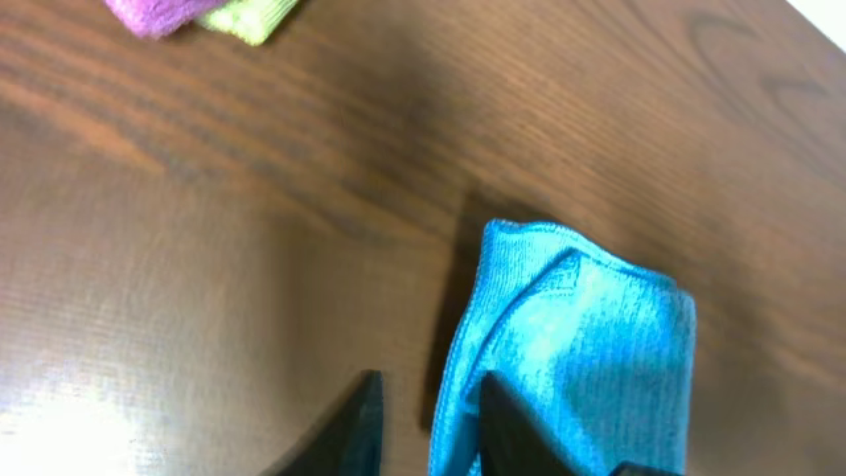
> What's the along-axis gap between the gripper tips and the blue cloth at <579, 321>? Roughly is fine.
11 cm
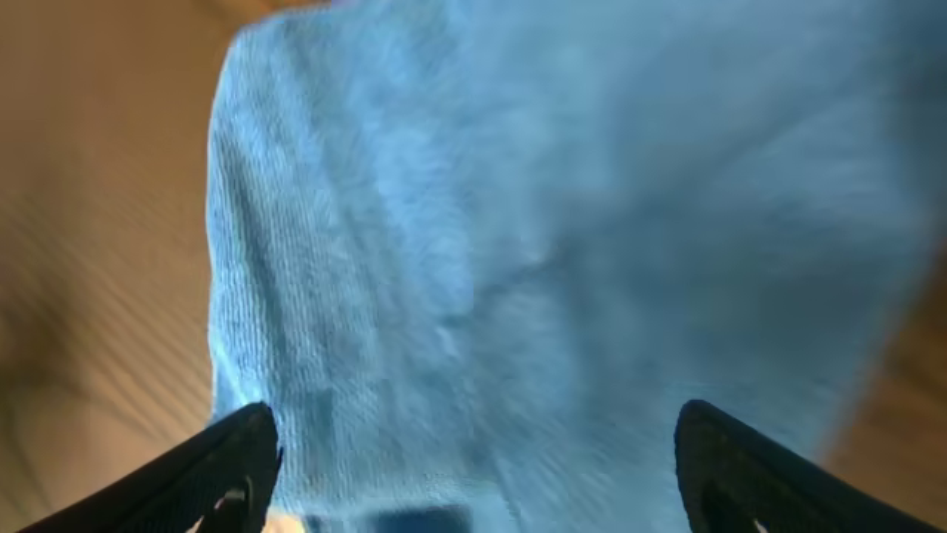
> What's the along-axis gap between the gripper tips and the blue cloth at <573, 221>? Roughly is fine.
10 cm
